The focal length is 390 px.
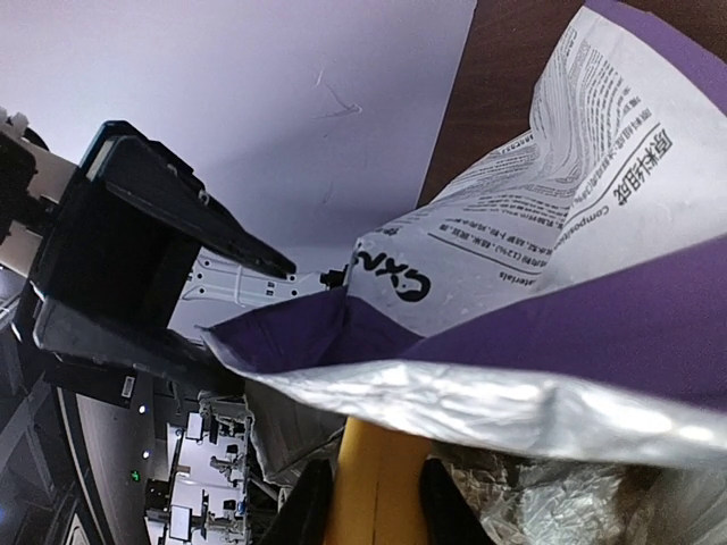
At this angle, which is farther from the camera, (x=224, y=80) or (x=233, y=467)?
(x=233, y=467)

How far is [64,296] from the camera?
0.110 m

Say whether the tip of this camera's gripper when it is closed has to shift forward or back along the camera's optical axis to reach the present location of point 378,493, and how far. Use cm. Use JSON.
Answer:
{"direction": "back", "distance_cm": 2.1}

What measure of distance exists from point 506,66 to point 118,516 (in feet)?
20.379

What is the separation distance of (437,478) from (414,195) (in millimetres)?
622

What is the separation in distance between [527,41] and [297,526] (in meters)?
0.509

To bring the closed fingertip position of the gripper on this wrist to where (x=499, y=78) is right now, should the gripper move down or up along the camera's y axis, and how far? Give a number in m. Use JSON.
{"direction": "up", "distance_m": 0.306}

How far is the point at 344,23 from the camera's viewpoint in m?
0.542

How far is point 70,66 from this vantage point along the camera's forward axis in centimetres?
45.6

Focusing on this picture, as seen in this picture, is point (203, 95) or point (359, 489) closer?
point (359, 489)

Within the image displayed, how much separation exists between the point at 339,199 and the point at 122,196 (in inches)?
21.44

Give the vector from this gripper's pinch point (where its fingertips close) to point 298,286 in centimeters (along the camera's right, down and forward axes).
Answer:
(-8.7, -3.4, 36.7)

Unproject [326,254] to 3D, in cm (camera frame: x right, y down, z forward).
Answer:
(-7.7, -2.7, 69.3)

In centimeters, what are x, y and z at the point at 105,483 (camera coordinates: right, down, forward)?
(-339.2, 273.6, 360.9)

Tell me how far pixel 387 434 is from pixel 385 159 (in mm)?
595

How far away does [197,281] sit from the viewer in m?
0.447

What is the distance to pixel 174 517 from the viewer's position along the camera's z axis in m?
2.521

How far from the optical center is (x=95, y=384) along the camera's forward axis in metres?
0.682

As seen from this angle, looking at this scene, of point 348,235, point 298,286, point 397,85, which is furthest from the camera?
point 348,235

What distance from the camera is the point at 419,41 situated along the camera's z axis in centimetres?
56.6

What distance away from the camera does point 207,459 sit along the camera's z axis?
3.264 metres

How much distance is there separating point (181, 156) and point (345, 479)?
2.077 ft

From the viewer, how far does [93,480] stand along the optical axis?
3.394m

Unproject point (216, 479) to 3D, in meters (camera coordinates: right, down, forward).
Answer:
(-1.439, 1.972, 3.064)

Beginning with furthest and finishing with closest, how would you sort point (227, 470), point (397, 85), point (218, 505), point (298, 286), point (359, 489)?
1. point (227, 470)
2. point (218, 505)
3. point (397, 85)
4. point (298, 286)
5. point (359, 489)

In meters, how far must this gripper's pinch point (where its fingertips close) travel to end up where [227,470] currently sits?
3.840
